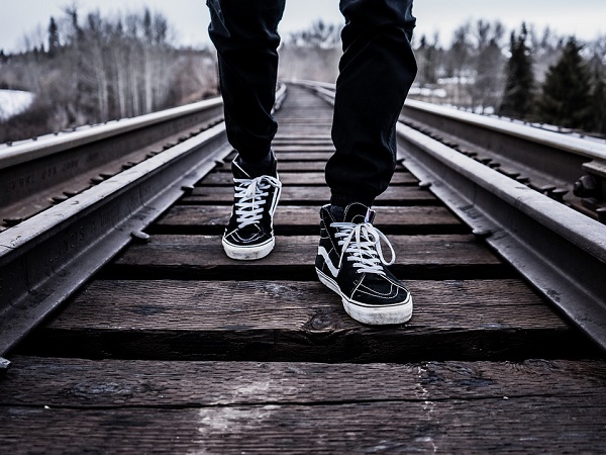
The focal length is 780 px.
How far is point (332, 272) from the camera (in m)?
1.316
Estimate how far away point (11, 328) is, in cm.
113.1
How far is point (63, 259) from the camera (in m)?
1.322
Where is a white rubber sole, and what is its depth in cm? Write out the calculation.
Position in the image: (371, 309)
Endpoints: (318, 277), (407, 321)
Size in the image = √((407 - 318)² + (321 - 277)²) = 99 px
Real size ≈ 15.3 cm
Depth = focal length × real size / size in the image = 780 × 15.3 / 99 = 120.5 cm
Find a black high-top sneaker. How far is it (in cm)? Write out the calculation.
Position in the image: (360, 266)
Endpoints: (328, 205), (389, 323)
Size in the image = √((389 - 328)² + (323 - 205)²) = 133 px
Real size ≈ 21.9 cm
Depth = focal length × real size / size in the image = 780 × 21.9 / 133 = 128.4 cm
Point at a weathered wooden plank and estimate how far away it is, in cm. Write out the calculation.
Position in the image: (302, 322)
Endpoints: (39, 330), (589, 342)
Size in the image = √((589 - 39)² + (342 - 330)²) = 550 px
Real size ≈ 84.3 cm
Depth = focal length × real size / size in the image = 780 × 84.3 / 550 = 119.6 cm
